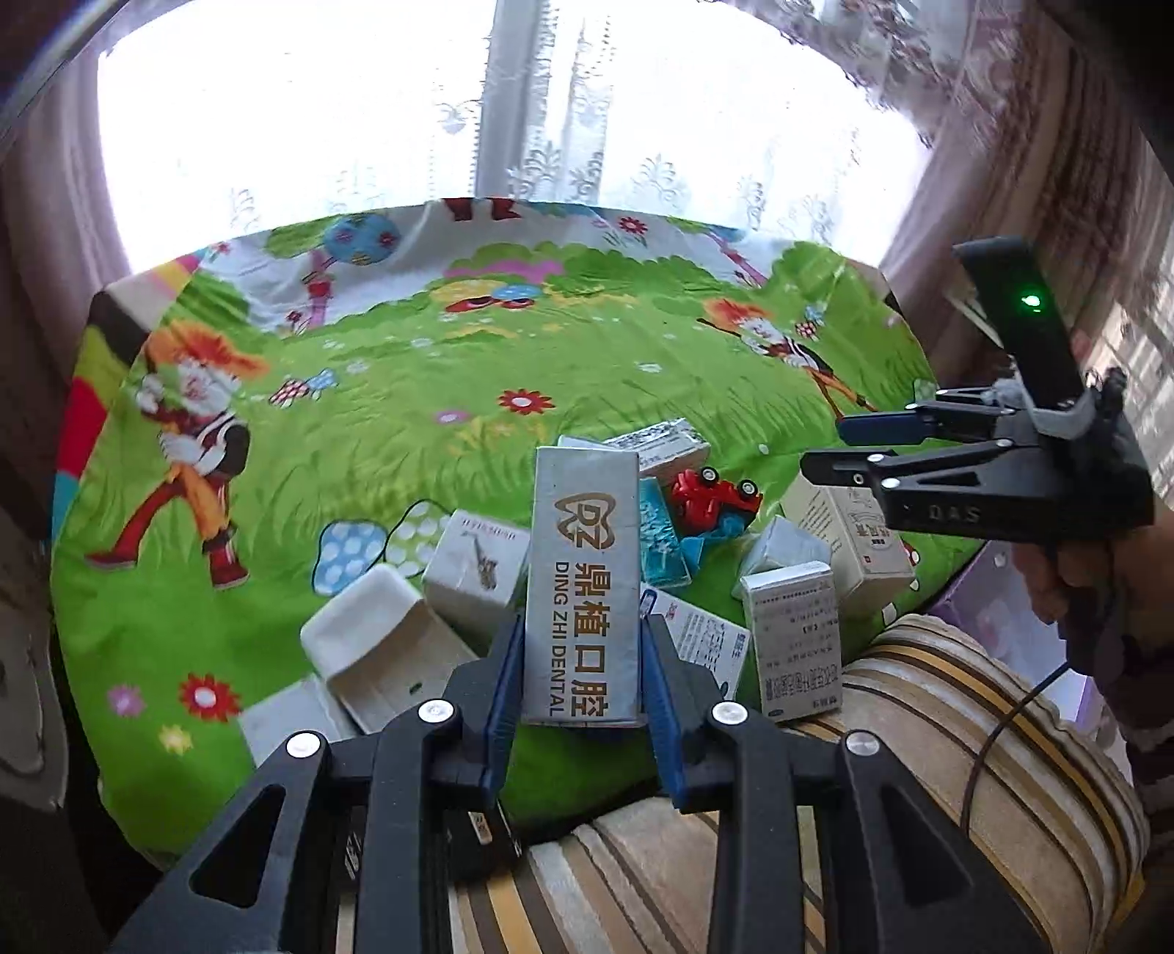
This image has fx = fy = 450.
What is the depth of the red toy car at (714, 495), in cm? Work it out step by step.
True size ≈ 3.2 cm
Edge pixels: (709, 467), (719, 519)
Size in pixels = sqrt((719 - 709)^2 + (519 - 467)^2) = 53 px
Depth = focal length * true size / size in pixels = 450 * 3.2 / 53 = 27.2 cm
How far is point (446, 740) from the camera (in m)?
0.07
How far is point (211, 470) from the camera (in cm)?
24.5
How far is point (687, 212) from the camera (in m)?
0.65
